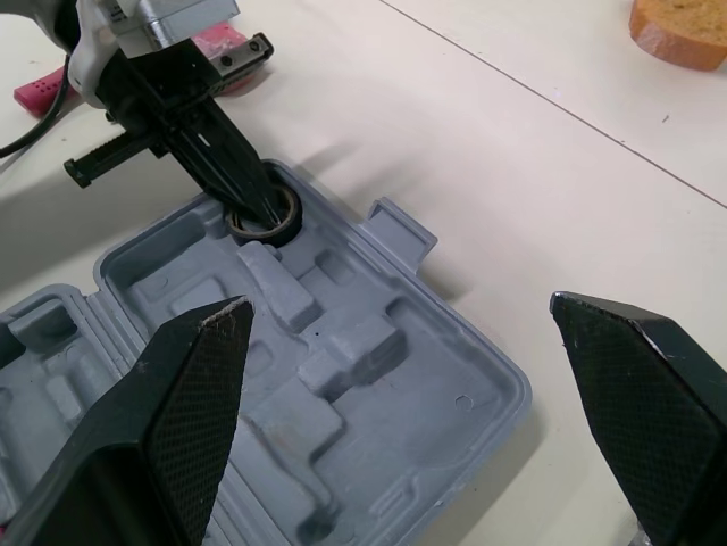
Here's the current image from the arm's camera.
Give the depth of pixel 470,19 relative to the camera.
Roughly 37.2 centimetres.

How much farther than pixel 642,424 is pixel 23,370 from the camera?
Roughly 14.4 centimetres.

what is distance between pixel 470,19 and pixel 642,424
Roughly 38.7 centimetres.

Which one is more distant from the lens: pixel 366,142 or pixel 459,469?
Pixel 366,142.

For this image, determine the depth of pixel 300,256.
Roughly 24.0 centimetres.

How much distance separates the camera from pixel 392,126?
Roughly 30.2 centimetres.

